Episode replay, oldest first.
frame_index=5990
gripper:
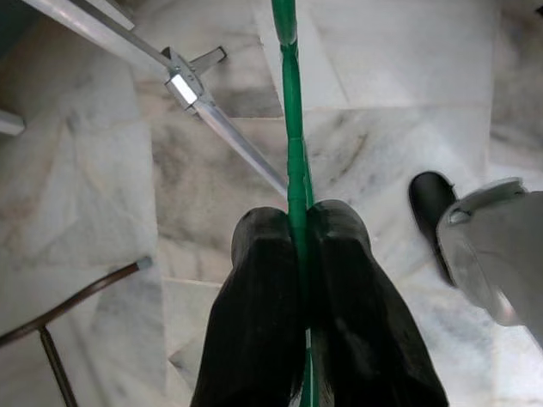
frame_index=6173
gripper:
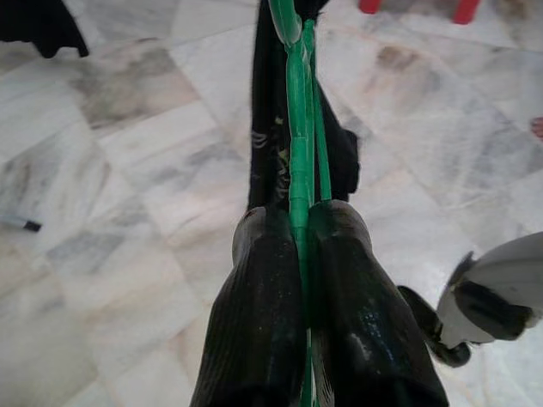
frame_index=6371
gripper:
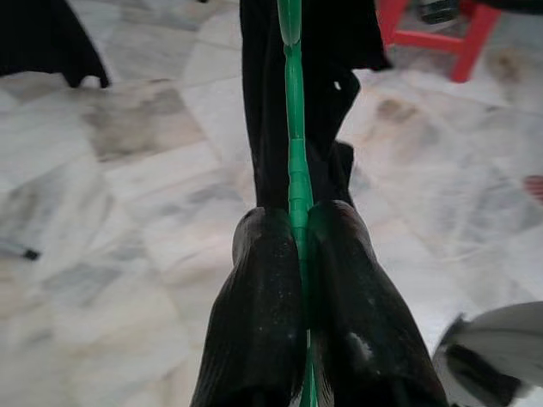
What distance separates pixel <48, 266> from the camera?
899 mm
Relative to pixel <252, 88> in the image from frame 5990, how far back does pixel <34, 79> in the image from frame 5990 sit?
211 mm
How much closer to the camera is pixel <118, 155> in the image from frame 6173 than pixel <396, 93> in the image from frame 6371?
165 mm
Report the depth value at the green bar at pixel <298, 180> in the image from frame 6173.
103 mm
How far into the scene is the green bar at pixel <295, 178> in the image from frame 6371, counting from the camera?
108 mm
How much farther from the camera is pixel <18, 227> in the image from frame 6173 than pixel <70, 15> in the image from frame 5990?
622 mm
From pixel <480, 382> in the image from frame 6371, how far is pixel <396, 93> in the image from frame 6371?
949 mm
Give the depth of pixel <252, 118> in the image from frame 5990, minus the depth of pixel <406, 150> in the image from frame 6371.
-339 mm
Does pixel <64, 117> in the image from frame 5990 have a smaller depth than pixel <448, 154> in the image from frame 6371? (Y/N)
Y
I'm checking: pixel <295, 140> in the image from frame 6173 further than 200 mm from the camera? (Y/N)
N
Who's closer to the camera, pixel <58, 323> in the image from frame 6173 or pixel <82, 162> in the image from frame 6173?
pixel <58, 323> in the image from frame 6173
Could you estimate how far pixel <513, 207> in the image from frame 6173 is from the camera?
869 mm
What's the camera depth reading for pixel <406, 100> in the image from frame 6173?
987 mm
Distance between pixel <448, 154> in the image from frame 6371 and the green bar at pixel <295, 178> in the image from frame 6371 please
1051 mm
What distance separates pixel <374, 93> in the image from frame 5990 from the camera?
617 mm
